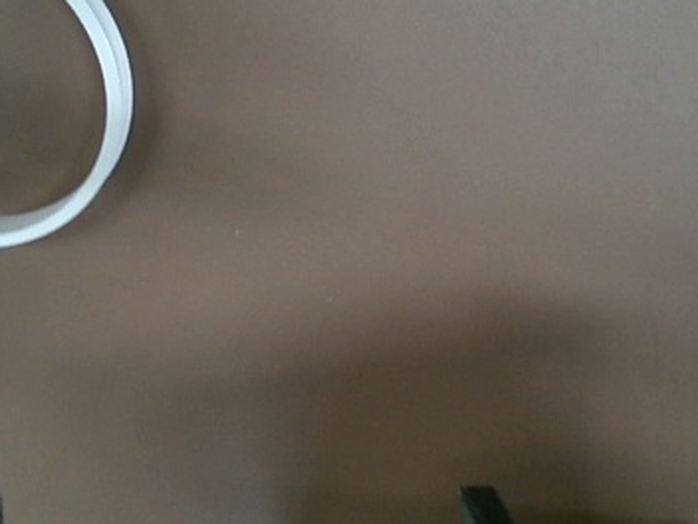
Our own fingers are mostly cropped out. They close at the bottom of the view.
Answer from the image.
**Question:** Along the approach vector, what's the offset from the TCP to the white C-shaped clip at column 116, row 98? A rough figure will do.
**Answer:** 21 cm in the pointing direction.

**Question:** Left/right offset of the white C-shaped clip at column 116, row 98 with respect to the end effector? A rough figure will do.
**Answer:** 7 cm left.

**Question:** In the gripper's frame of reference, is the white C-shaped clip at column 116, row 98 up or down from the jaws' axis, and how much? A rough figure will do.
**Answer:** The gripper should go 10 cm up.

